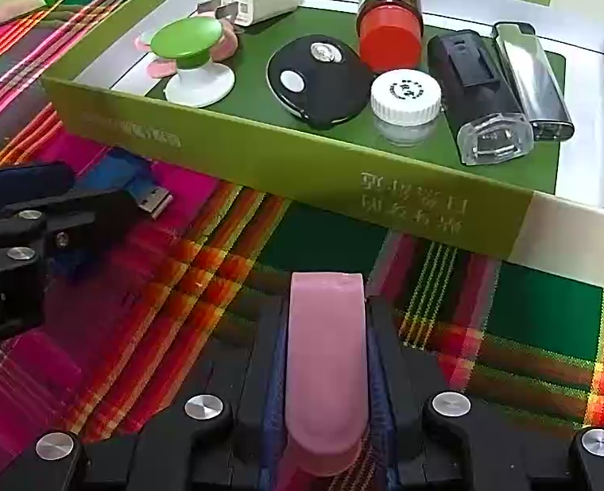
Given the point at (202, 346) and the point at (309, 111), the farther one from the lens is the point at (309, 111).
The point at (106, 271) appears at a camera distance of 16.5cm.
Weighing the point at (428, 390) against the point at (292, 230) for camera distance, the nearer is the point at (428, 390).
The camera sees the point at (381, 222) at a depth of 16.0cm.
